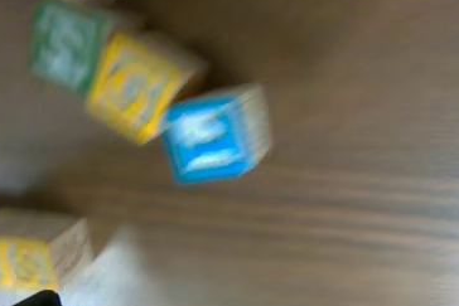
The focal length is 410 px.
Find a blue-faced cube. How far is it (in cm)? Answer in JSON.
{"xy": [216, 124], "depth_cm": 15.5}
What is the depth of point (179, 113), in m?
0.157
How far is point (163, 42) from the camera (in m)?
0.170
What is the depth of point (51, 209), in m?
0.231
